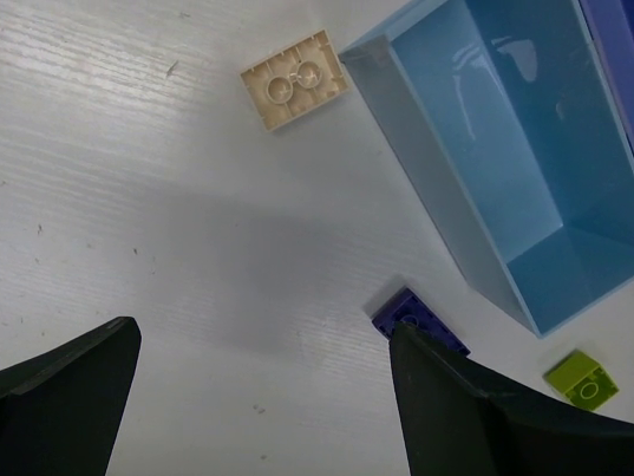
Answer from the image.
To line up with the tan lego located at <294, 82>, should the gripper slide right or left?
Right

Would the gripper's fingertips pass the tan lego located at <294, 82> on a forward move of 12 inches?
Yep

